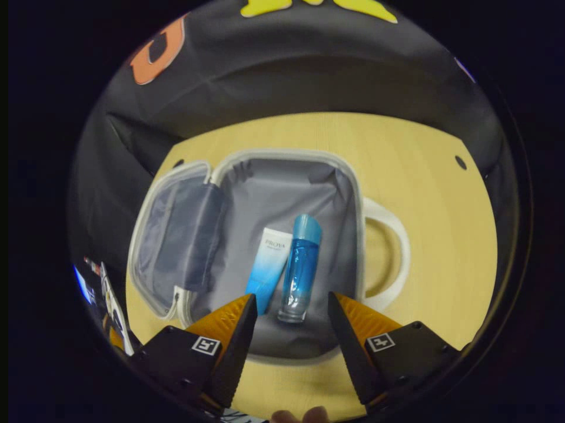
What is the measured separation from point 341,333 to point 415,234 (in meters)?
0.26

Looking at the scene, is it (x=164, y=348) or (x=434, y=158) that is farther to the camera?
(x=434, y=158)

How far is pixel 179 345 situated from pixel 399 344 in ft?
0.35

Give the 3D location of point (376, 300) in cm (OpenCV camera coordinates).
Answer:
(13.1, 13.6, 21.6)

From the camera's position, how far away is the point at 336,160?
10.36 inches

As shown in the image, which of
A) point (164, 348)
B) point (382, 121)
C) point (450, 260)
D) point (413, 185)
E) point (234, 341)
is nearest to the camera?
point (164, 348)

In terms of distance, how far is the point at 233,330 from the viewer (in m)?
0.09

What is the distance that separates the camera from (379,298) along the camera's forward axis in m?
0.22

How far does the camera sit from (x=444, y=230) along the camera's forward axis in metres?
0.25

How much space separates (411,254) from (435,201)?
0.455 ft

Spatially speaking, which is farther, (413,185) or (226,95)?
(226,95)

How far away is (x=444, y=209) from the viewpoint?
27.3cm

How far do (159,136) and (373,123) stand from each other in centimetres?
65.7

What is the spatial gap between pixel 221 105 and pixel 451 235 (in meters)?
0.71

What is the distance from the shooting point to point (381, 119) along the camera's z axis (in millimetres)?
432

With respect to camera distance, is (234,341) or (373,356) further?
(234,341)

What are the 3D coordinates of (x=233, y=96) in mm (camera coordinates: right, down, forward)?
(-154, -420, 500)

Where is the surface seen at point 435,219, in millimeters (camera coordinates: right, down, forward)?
(276, 8, 268)

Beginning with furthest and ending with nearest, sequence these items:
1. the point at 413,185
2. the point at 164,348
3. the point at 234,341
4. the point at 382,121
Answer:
1. the point at 382,121
2. the point at 413,185
3. the point at 234,341
4. the point at 164,348

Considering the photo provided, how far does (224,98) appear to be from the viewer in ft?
1.62

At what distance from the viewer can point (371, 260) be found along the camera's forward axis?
0.850ft

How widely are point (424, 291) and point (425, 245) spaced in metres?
0.09

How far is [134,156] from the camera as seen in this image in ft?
1.70
